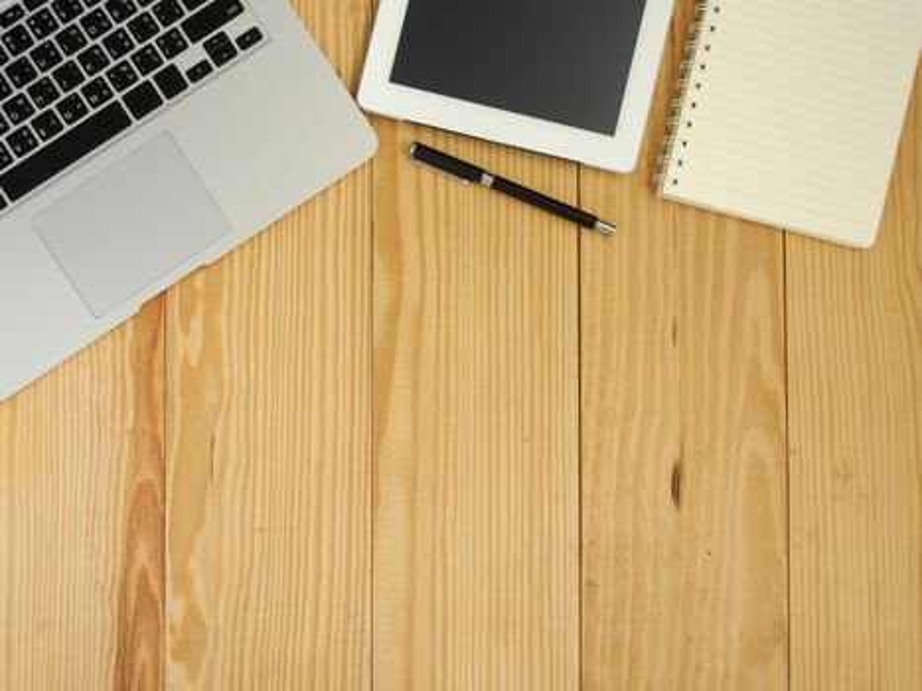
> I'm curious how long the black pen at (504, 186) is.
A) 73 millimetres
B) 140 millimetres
B
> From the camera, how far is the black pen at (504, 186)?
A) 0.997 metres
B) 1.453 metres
A
